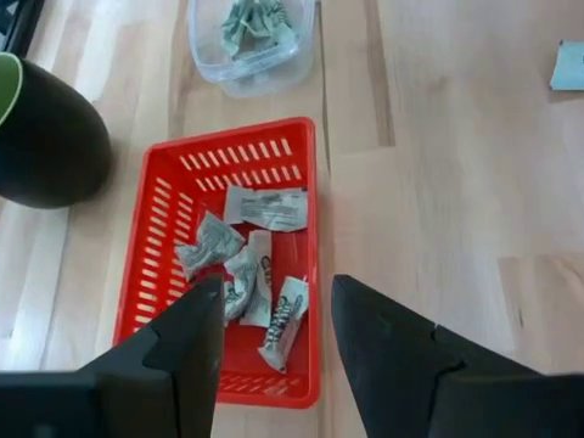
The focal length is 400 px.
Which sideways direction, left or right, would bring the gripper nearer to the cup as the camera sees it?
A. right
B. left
B. left
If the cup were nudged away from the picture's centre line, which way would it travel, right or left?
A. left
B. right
A. left
